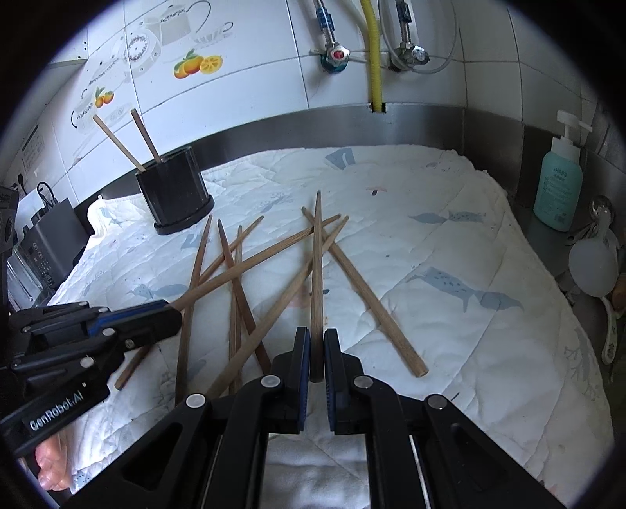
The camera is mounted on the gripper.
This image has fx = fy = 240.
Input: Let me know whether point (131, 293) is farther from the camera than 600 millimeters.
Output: Nope
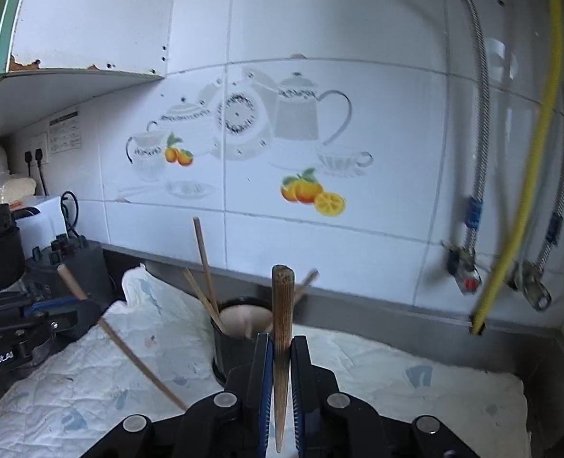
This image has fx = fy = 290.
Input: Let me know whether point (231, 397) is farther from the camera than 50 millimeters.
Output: Yep
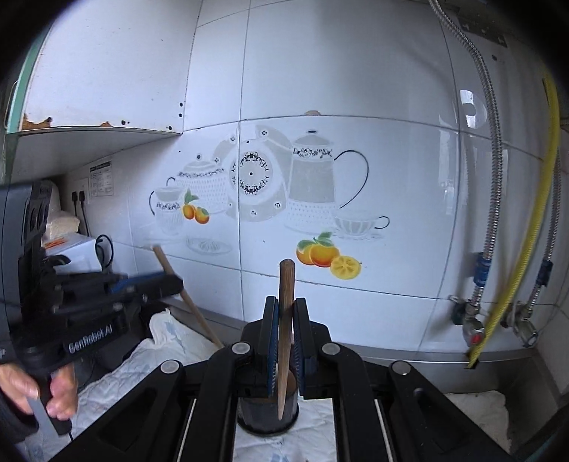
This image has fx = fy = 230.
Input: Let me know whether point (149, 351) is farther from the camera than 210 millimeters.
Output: Yep
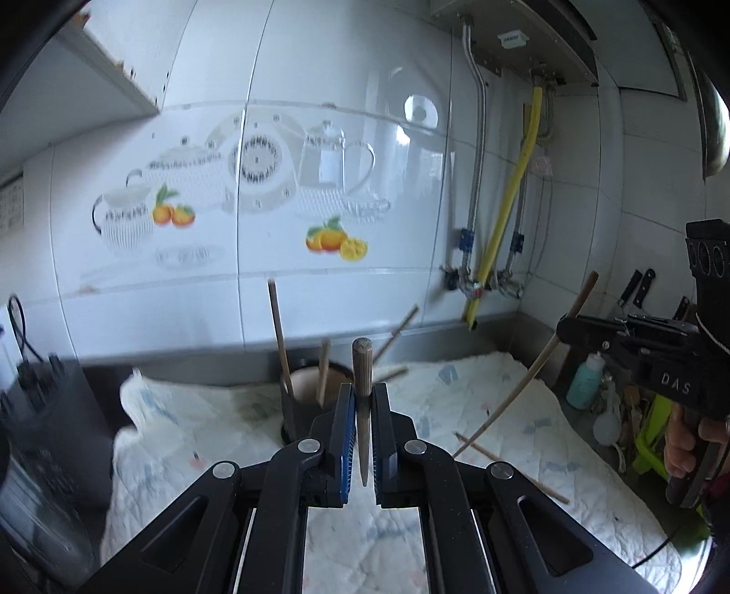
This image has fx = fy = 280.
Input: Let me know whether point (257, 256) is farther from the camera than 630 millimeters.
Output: Nope
